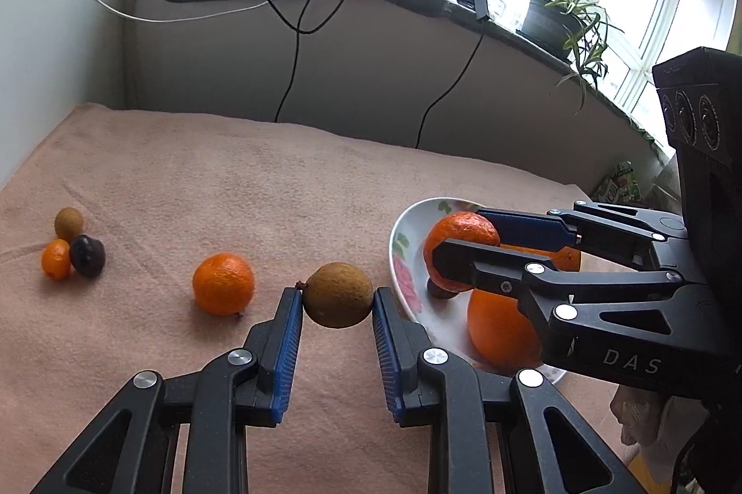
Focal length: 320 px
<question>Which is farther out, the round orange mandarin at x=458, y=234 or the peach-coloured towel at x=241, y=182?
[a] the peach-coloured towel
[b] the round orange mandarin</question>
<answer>[a] the peach-coloured towel</answer>
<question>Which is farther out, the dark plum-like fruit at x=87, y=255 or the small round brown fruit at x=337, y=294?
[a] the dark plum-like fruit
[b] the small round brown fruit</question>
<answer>[a] the dark plum-like fruit</answer>
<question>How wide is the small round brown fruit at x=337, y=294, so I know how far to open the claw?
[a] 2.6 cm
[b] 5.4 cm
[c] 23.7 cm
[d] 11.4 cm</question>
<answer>[a] 2.6 cm</answer>
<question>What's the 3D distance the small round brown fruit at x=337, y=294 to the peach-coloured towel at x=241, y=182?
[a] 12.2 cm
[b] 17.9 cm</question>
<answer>[b] 17.9 cm</answer>
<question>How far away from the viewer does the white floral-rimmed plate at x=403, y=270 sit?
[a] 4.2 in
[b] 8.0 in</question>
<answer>[b] 8.0 in</answer>
